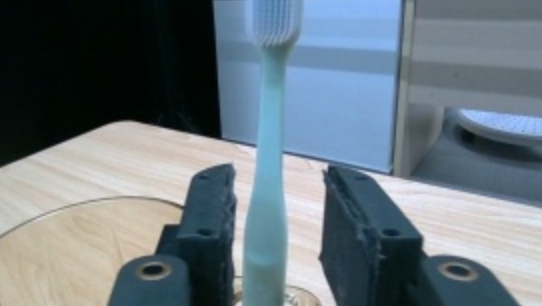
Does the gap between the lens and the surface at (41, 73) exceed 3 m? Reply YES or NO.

NO

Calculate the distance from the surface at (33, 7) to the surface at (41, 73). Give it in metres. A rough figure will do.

0.2

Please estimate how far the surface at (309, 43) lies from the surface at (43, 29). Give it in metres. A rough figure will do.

0.8

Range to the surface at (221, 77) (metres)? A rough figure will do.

1.6

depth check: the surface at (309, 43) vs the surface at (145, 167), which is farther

surface at (309, 43)

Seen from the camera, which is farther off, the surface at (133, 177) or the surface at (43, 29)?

surface at (43, 29)

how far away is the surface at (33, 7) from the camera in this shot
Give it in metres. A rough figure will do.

1.2

